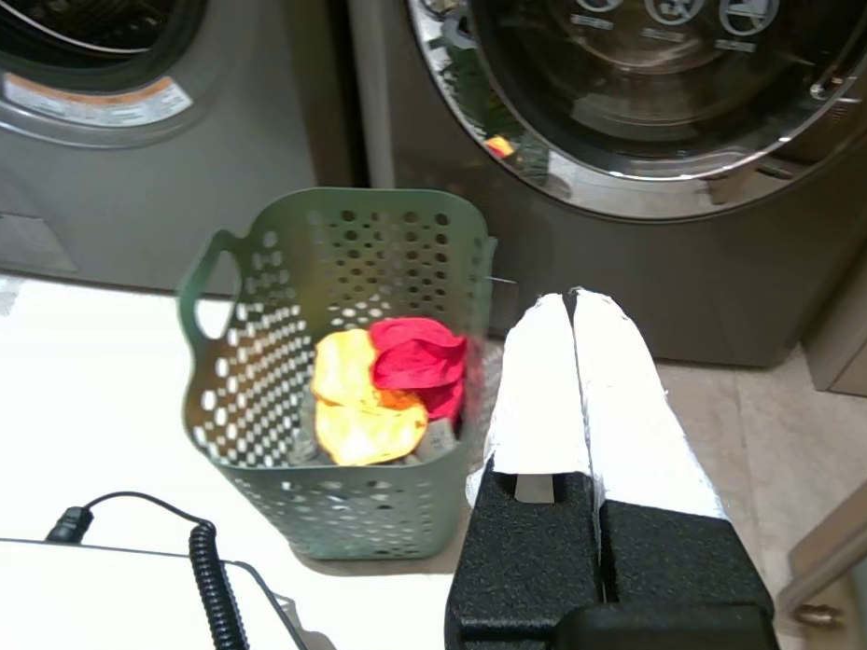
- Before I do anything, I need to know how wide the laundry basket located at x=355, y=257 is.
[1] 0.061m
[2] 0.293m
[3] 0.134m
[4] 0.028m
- 2
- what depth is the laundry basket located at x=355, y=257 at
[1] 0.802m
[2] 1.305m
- 1
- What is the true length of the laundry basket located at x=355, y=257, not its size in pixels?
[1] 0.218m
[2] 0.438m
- 2
